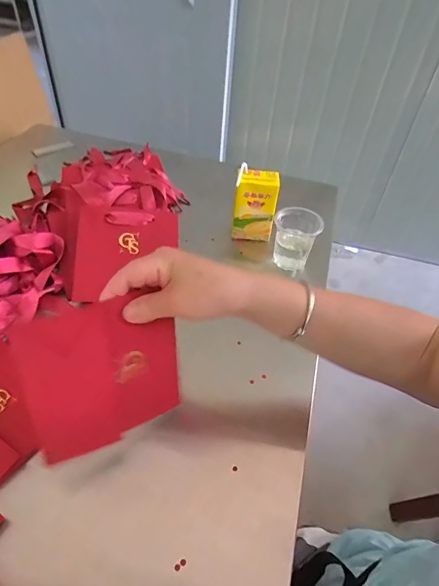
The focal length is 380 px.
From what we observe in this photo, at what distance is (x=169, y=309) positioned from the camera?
326 millimetres

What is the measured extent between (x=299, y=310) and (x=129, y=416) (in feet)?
0.632

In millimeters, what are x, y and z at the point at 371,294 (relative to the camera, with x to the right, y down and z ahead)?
(797, 9, 1965)

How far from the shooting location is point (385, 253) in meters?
1.964

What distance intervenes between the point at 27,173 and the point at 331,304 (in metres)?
0.642

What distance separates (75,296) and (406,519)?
3.548 ft

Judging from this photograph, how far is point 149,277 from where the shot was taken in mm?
323

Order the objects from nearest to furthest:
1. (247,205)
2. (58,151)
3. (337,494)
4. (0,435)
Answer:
(0,435) → (247,205) → (58,151) → (337,494)

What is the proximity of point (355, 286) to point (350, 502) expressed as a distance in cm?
109.4

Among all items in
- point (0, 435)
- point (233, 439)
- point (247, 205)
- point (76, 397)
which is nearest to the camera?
point (76, 397)

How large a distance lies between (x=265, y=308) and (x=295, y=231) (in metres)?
0.294

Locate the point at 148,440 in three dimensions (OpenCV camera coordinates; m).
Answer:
(-0.089, 0.185, 0.471)

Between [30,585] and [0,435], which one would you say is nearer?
[30,585]

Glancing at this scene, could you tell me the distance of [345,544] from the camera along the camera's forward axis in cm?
45.6

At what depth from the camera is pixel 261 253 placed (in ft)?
2.156

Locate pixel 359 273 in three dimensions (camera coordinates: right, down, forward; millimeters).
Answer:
(717, -101, 1928)

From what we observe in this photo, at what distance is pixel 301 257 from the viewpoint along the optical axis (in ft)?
1.944

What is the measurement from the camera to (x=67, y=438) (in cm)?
33.2

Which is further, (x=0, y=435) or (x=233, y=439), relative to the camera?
(x=233, y=439)

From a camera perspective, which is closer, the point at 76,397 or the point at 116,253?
the point at 76,397

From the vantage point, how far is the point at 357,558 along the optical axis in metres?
0.423

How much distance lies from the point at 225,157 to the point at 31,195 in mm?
1267

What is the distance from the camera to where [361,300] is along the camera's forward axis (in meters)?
0.355
